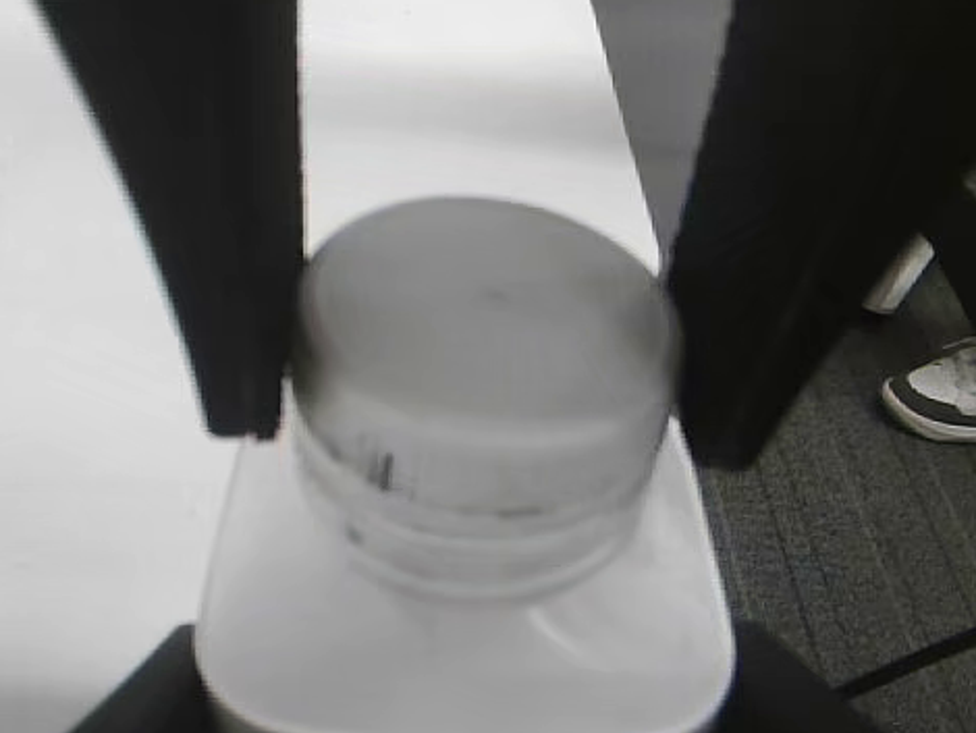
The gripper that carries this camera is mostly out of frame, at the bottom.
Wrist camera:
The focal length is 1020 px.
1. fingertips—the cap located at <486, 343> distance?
I'd put it at 4.8 cm.
